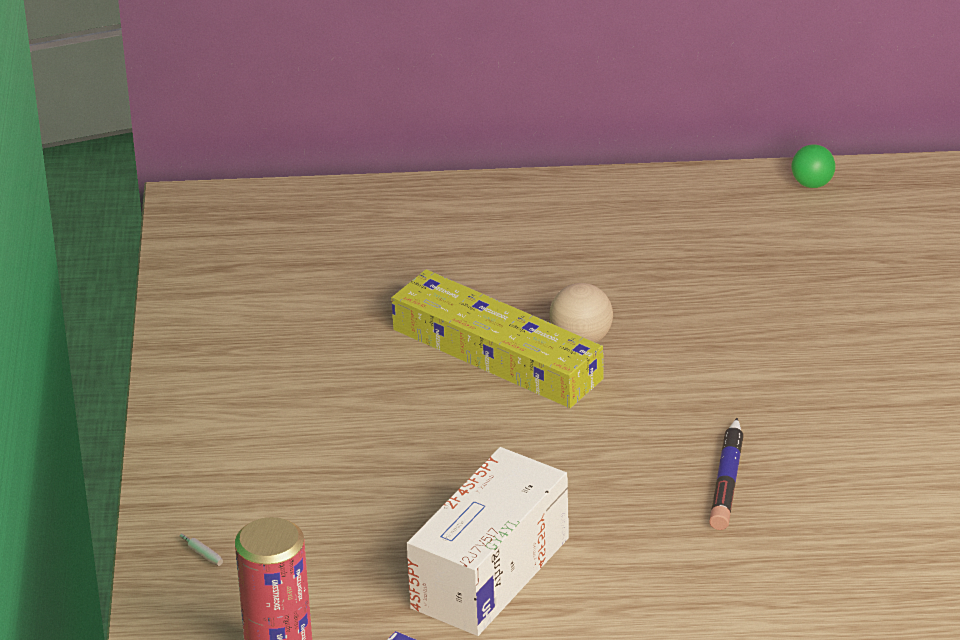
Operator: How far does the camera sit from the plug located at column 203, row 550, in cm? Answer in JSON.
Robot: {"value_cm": 310}
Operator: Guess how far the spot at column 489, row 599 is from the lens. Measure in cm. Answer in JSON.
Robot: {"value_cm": 302}
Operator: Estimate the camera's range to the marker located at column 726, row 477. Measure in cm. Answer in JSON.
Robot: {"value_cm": 314}
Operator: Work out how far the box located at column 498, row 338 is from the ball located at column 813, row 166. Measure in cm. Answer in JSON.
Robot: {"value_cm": 38}
